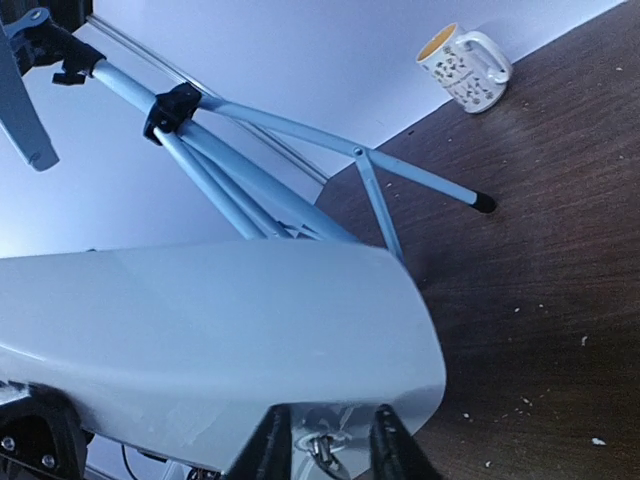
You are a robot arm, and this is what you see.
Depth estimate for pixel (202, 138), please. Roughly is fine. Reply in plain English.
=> The camera is separated from pixel (202, 138) by 26 cm.
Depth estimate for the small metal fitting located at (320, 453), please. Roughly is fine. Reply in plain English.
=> The camera is separated from the small metal fitting located at (320, 453) by 10 cm.
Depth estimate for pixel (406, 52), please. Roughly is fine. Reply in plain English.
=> The camera is separated from pixel (406, 52) by 56 cm.
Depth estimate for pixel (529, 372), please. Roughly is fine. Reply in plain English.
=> The camera is separated from pixel (529, 372) by 19 cm.
